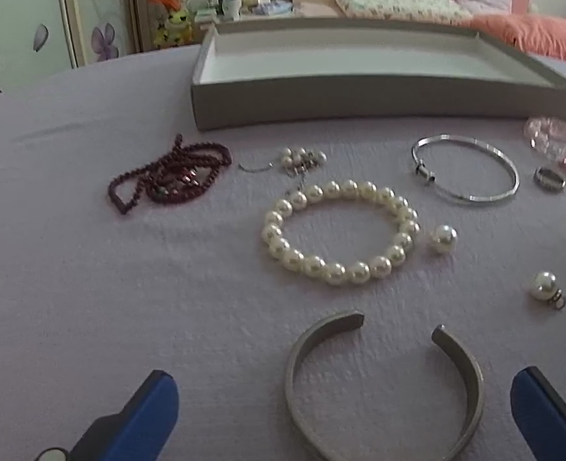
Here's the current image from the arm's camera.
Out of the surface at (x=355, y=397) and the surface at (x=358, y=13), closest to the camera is the surface at (x=355, y=397).
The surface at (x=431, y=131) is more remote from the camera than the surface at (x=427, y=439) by 15.2 cm.
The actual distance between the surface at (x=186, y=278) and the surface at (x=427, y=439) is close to 11.6 cm.
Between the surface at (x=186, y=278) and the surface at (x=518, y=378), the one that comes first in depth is the surface at (x=518, y=378).
